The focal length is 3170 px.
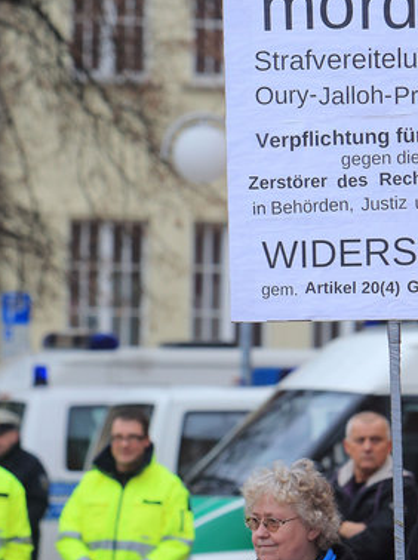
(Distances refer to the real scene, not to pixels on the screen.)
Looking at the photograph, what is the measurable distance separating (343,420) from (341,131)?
1060 cm

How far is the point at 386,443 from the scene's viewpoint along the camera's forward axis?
1380 centimetres

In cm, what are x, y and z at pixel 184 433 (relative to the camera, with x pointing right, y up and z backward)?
(-18, -114, -2358)

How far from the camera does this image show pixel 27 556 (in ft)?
50.3

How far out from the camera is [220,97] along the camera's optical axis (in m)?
49.3

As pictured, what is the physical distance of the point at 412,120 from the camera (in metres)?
8.96

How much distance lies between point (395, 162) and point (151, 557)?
6.16 m

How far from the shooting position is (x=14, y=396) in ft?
82.8

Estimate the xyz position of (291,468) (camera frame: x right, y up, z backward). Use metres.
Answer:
(0.23, -0.53, -8.92)

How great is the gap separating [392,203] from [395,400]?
0.58 meters

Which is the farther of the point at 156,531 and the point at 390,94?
the point at 156,531

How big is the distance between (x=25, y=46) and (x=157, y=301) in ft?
44.7

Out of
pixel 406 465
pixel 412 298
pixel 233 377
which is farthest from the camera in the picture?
pixel 233 377

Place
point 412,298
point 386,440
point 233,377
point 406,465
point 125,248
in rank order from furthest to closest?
point 125,248, point 233,377, point 406,465, point 386,440, point 412,298

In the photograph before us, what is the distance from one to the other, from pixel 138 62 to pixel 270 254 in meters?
22.9

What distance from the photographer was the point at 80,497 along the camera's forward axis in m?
15.0

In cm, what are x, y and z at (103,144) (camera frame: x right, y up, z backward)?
(-105, 134, -3129)

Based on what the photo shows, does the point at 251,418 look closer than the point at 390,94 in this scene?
No

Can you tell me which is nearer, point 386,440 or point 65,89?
point 386,440

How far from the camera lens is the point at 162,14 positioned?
147 feet

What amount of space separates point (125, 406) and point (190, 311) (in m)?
33.4

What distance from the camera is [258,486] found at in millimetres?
8765

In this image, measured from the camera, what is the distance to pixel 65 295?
42861 mm
